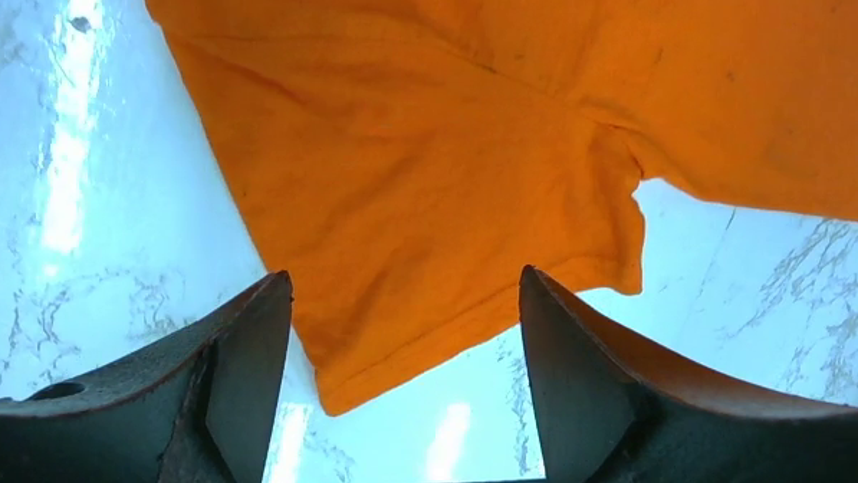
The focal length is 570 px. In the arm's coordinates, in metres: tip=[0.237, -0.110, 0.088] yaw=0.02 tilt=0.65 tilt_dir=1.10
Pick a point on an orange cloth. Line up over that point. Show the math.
Orange cloth: pixel (440, 65)
Spot straight below the gripper: (336, 204)
Gap right in the image ≈ 0.041 m
Gap up in the image ≈ 0.052 m
Image right, in the arm's axes = (cos(yaw), sin(yaw)) = (cos(0.02), sin(0.02)) = (1.000, 0.020)
Image up, in the arm's axes = (-sin(yaw), cos(yaw)) = (-0.020, 1.000)
Move = gap right × image right + gap up × image up = 0.041 × (1.000, 0.020) + 0.052 × (-0.020, 1.000) = (0.040, 0.053) m
New position = tip + move = (0.237, -0.110) + (0.040, 0.053) = (0.277, -0.057) m
Distance to move = √(0.040² + 0.053²) = 0.066 m
Lined up before moving (within 0.02 m)? 0.066 ≥ 0.02, so no
